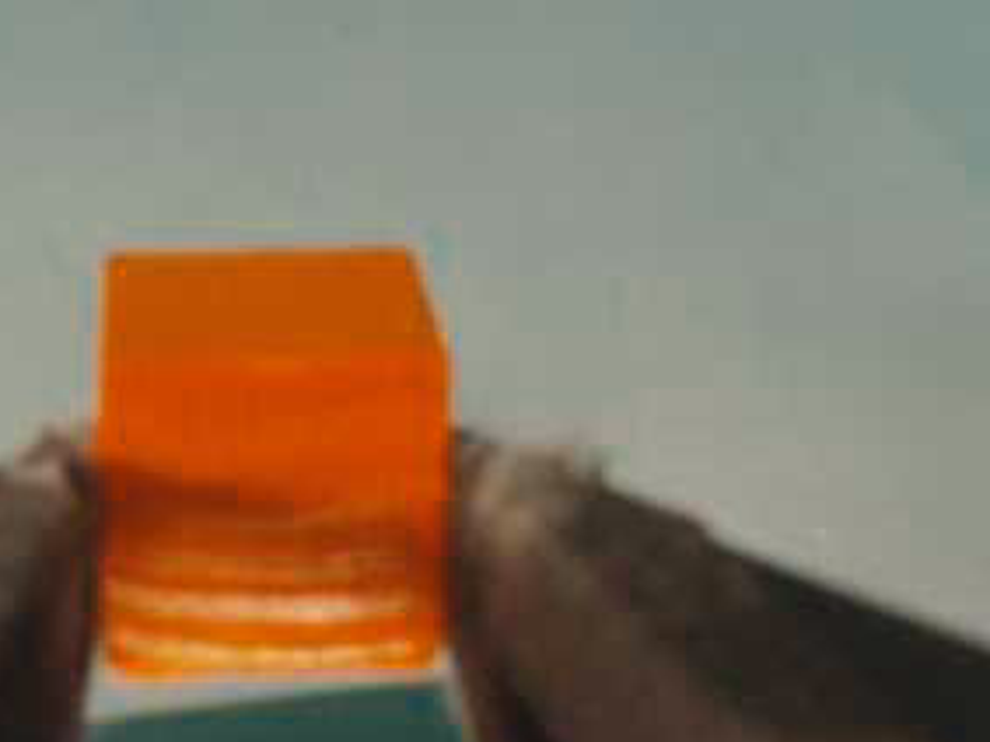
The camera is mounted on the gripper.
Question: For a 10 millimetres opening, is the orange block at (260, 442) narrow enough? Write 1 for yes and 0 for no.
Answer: 0

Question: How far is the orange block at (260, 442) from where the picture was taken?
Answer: about 14.1 centimetres

